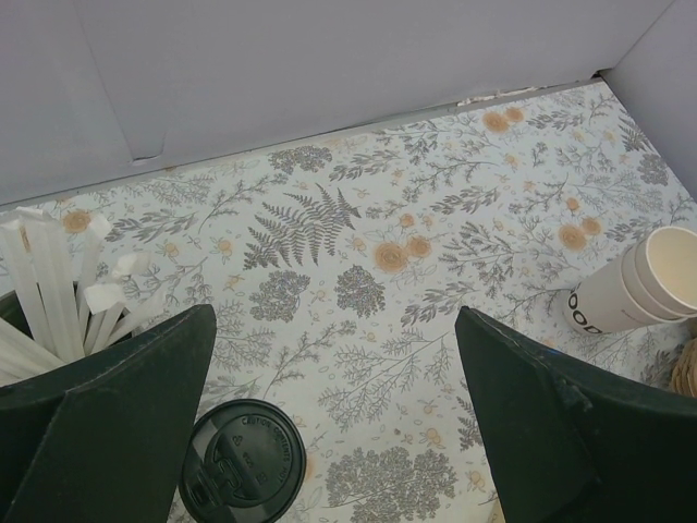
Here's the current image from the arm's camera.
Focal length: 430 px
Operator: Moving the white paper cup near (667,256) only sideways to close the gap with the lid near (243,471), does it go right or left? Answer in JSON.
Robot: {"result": "left"}
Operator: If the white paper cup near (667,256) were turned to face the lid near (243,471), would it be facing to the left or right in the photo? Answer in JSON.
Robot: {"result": "left"}
